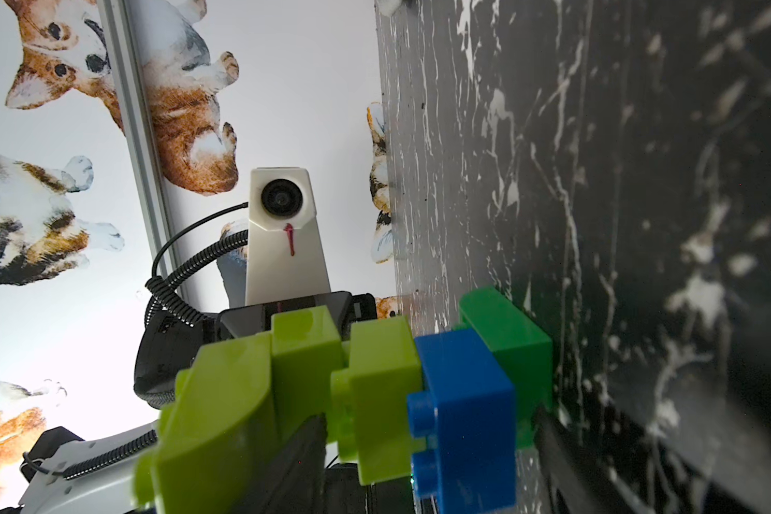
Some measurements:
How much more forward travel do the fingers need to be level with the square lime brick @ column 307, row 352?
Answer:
Looks like 1.0 centimeters.
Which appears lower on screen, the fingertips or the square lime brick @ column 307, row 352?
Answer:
The fingertips are lower in the shot.
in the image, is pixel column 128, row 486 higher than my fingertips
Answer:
No.
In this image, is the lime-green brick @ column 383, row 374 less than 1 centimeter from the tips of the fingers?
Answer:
No
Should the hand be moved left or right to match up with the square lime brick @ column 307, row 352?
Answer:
Easy: left.
